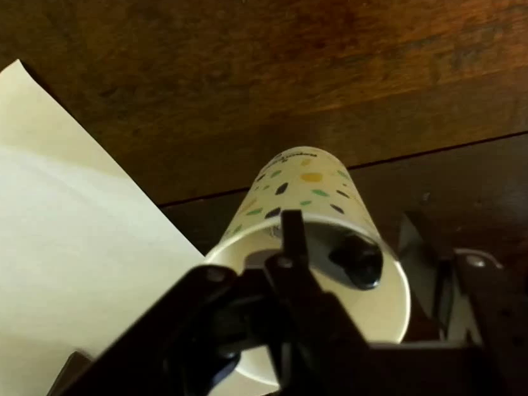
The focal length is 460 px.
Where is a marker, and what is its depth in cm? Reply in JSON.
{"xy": [362, 262], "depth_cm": 17.3}
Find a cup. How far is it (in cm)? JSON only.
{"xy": [308, 188], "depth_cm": 20.2}
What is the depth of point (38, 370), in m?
0.394
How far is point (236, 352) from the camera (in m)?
0.119
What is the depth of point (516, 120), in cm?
26.2
